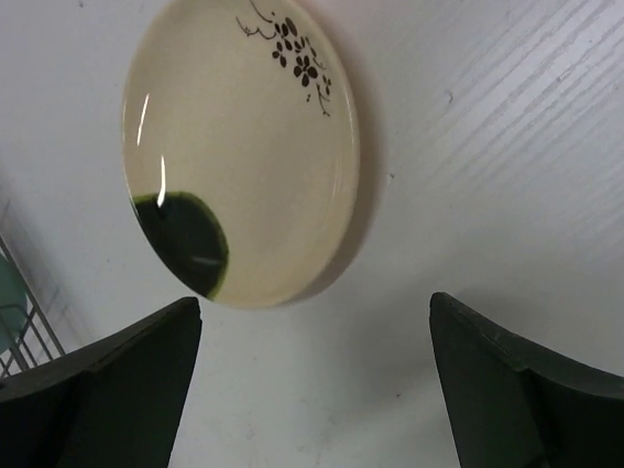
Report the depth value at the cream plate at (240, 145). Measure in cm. The cream plate at (240, 145) sits about 21.6 centimeters away.
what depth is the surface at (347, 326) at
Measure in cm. It's 19.9 centimeters away.
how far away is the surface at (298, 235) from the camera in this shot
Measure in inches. I'd say 8.0 inches.
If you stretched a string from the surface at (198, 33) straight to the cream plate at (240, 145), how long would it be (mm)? Best guess: 60 millimeters.
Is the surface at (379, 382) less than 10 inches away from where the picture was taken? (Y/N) Y
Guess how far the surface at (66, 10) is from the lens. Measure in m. The depth is 0.280 meters.
